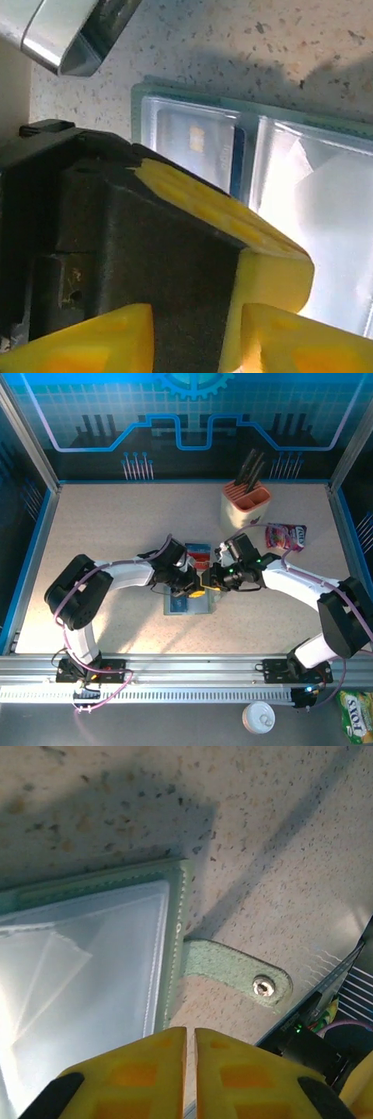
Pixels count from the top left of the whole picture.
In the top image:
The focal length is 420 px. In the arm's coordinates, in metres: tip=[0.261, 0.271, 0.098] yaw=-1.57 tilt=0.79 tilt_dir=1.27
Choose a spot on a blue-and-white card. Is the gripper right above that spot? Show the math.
Blue-and-white card: pixel (205, 146)
Where the gripper would land: (226, 306)
Offset right in the image ≈ -0.069 m
Offset up in the image ≈ 0.021 m
Image right, in the arm's axes = (cos(yaw), sin(yaw)) = (cos(-1.57), sin(-1.57)) = (0.001, -1.000)
Image up, in the arm's axes = (-sin(yaw), cos(yaw)) = (1.000, 0.001)
Move = offset right × image right + offset up × image up = -0.069 × (0.001, -1.000) + 0.021 × (1.000, 0.001) = (0.021, 0.069) m
New position = tip + move = (0.261, 0.271) + (0.021, 0.069) = (0.282, 0.340) m
Distance to move = √(0.021² + 0.069²) = 0.072 m
Lined up (within 0.02 m)? 0.072 ≥ 0.02, so no
